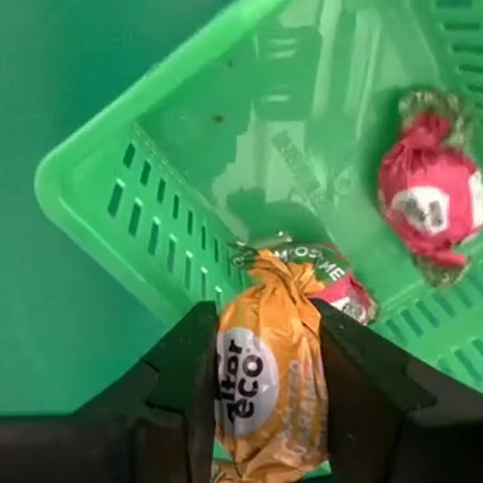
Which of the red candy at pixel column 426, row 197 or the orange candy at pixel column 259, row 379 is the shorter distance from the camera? The orange candy.
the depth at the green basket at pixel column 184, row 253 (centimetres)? Around 12.7 cm.
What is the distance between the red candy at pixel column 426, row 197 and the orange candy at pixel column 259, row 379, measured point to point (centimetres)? Around 9.2 cm.
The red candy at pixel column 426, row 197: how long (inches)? Around 2.7 in.
